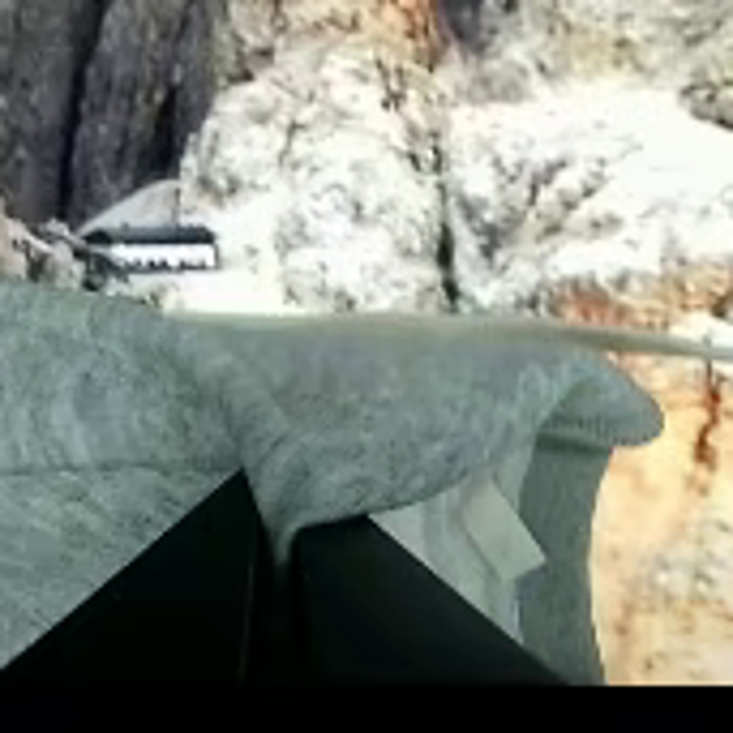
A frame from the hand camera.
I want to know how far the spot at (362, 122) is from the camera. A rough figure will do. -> Approx. 11 in
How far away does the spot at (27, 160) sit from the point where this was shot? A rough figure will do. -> Approx. 12 in
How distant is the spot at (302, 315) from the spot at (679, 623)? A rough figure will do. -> Approx. 6 in
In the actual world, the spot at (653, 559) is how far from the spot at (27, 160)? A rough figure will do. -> Approx. 9 in
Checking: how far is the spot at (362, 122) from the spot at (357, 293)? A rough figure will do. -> Approx. 2 in
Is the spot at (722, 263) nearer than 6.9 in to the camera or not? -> No
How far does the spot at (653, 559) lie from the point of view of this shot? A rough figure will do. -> Approx. 11 in
